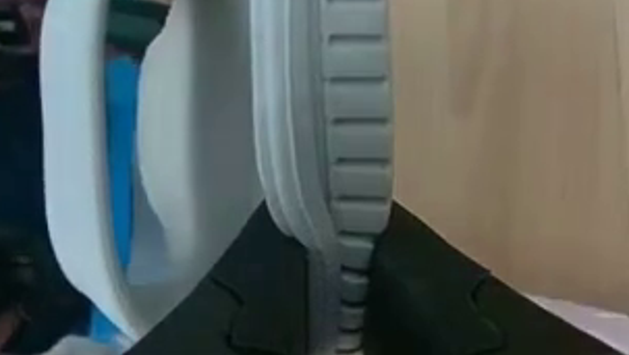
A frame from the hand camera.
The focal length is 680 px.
Answer this for the image: the surface at x=77, y=246 closer to the camera than the surface at x=320, y=156? True or false?
false
Do you think the surface at x=528, y=351 or the surface at x=347, y=302 is closer to the camera?
the surface at x=528, y=351
1.3 in: is the surface at x=337, y=219 farther than that from the camera? True or false?
true
